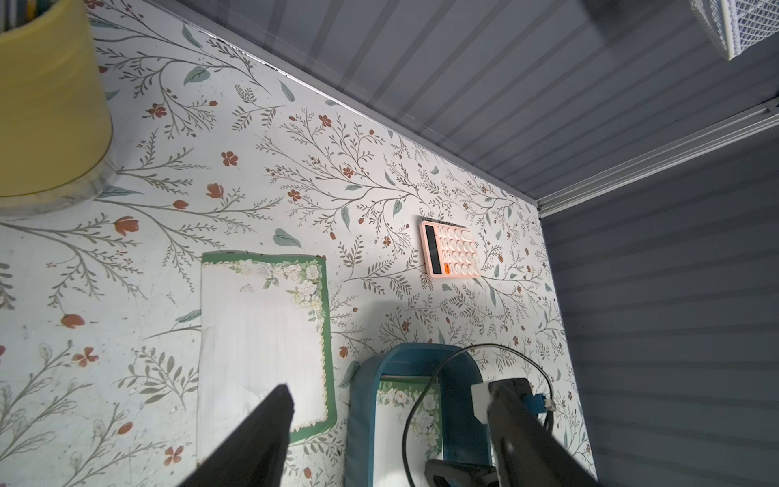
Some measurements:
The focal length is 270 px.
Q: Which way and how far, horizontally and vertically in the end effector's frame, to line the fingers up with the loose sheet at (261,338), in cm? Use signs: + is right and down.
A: [-12.2, 10.6]
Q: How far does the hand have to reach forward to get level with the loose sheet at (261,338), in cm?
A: 13.3
